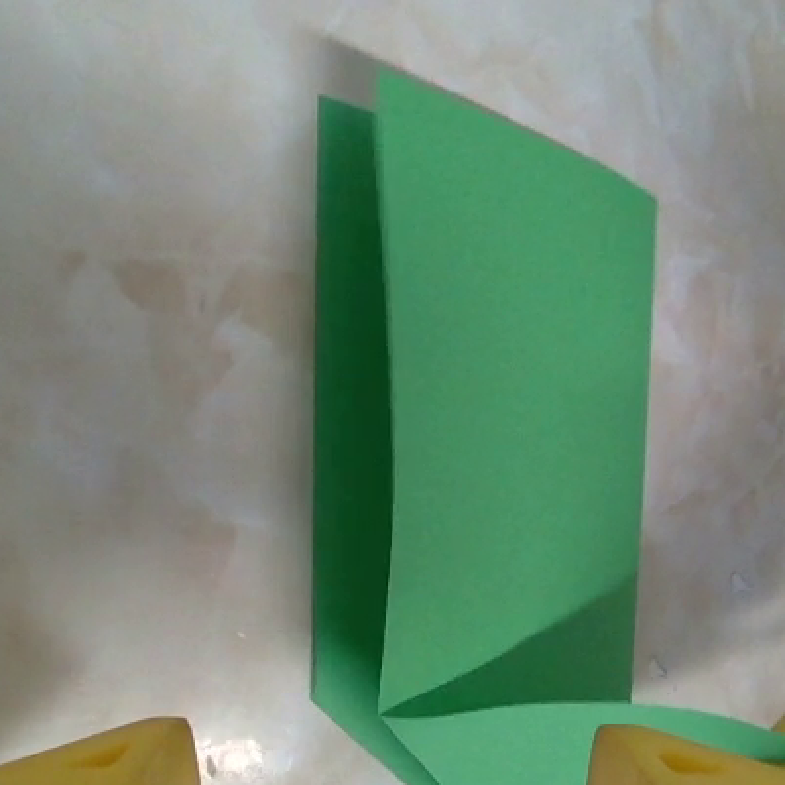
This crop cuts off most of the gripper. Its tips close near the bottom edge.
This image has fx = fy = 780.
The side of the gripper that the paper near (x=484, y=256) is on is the right.
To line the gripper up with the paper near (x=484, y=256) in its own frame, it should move 0.017 m to the right and 0.046 m up.
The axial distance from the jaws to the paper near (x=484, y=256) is 0.080 m.
